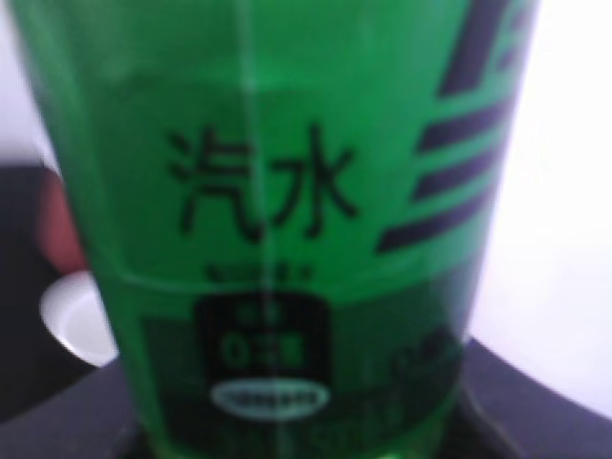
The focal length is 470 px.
pixel (540, 423) further than 4 cm from cam
Reply YES or NO. YES
Under 3 cm from the camera, pixel (236, 324)? Reply YES or NO. NO
Is it more than 2 cm from the camera to pixel (535, 444)? Reply YES or NO. YES
So how far away from us is pixel (520, 425) in this picture? Use cm. Just the number. 6.0
Can you measure pixel (127, 442) to pixel (520, 425)? Use cm. Just the number. 4.9
Check whether the distance from the camera to pixel (157, 430) exceeds 9 cm. Reply YES or NO. NO
How far away from the viewer does pixel (147, 399) sit? Use cm. Just the number. 6.9
What is the Euclidean distance between pixel (147, 399) and pixel (157, 430)? Use cm. Just the number. 0.5
